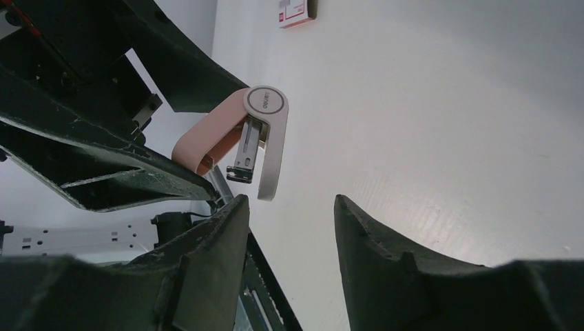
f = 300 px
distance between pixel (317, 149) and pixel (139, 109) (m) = 0.186
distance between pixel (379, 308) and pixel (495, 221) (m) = 0.145
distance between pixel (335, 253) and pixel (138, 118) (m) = 0.227
